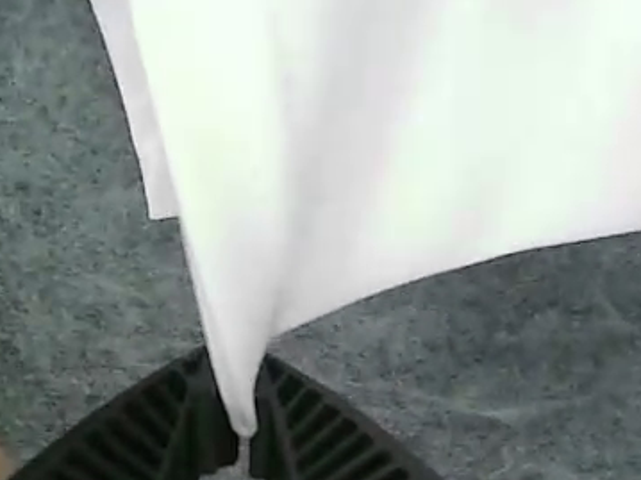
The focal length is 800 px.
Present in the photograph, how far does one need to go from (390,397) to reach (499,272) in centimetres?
4.3

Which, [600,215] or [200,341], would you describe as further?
[200,341]

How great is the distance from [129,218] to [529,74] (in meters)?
0.09

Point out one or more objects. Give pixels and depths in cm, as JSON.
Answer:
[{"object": "white cloth", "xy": [459, 25], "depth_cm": 14.3}]

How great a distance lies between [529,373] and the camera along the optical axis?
0.19 m

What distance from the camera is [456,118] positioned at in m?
0.15

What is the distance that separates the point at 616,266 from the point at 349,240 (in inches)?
2.27

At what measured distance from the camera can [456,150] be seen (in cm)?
15.2

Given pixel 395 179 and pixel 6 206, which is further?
pixel 6 206

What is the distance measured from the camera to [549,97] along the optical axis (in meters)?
0.15

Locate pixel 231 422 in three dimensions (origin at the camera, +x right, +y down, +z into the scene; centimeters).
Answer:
(-1.4, 2.8, 12.2)

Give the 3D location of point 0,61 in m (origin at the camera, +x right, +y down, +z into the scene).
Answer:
(-0.063, -0.035, 0.159)

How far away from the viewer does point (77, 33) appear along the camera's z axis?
0.15 metres

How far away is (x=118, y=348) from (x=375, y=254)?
0.236 ft

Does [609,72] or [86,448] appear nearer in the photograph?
[86,448]

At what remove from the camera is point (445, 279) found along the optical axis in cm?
17.5

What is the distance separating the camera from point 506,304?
0.18 metres

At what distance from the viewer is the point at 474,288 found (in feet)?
0.58
